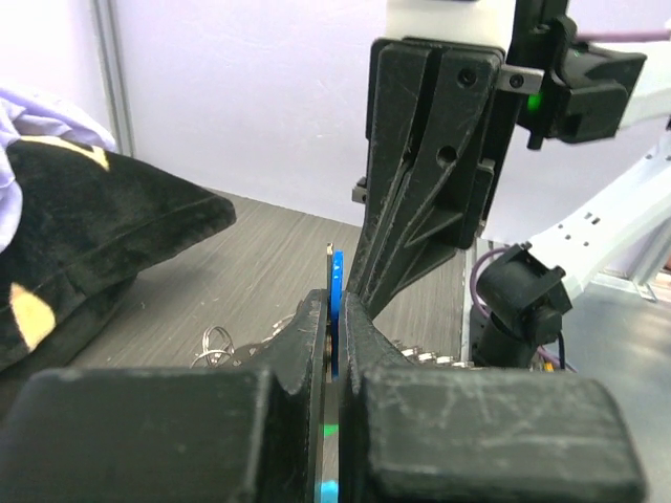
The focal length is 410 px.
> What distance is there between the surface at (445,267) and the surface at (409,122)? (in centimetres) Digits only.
52.3
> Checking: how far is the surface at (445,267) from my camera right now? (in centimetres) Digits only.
67.6
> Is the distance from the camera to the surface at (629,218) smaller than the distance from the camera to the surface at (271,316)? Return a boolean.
True
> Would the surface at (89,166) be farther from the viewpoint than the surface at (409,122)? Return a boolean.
True
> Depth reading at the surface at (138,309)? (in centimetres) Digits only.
51.0
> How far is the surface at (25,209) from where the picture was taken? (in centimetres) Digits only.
34.4
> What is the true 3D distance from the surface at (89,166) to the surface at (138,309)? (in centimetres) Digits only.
19.4
